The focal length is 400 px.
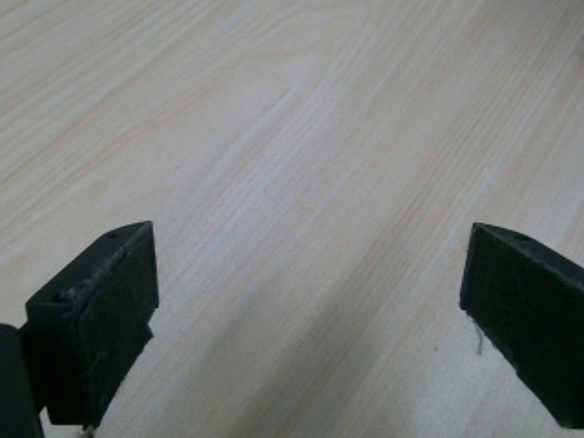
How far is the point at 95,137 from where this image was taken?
16.2cm

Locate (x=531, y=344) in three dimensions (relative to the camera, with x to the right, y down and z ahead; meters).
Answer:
(0.046, 0.024, 0.077)

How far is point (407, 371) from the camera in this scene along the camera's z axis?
0.435 feet

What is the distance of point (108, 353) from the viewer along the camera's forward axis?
0.07 meters

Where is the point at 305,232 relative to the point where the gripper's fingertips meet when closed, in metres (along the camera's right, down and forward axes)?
(0.000, -0.002, 0.036)

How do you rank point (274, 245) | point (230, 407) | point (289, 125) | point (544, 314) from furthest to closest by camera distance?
point (289, 125)
point (274, 245)
point (230, 407)
point (544, 314)

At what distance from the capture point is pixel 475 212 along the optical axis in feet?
0.52

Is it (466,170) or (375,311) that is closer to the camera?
(375,311)

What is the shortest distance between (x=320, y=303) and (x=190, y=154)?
0.08m

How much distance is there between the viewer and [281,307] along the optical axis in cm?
13.8

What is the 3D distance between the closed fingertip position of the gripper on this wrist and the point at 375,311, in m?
0.04

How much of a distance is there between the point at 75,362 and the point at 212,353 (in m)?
0.07

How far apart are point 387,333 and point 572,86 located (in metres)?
0.15

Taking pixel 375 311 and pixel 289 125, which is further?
pixel 289 125

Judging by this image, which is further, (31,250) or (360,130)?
(360,130)

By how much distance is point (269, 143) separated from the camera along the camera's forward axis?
0.543 ft

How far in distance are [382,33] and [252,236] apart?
124mm

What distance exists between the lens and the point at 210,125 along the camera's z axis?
167mm

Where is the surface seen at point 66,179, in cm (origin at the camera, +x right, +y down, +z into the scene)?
(-9.0, -1.6, 15.3)

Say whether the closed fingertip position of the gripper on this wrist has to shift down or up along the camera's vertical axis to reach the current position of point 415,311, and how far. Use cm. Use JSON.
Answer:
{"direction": "down", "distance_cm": 2.5}

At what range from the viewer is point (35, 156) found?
157 millimetres

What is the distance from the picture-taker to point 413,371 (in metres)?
0.13

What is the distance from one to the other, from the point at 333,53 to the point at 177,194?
0.328ft

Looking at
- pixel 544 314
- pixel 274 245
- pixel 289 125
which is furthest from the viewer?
pixel 289 125

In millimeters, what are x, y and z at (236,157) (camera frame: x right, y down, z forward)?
(-23, -25, 162)

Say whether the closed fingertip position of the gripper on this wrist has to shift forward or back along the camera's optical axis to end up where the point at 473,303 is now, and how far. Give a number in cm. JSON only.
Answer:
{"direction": "back", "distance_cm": 2.1}

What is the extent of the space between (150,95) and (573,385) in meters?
0.17
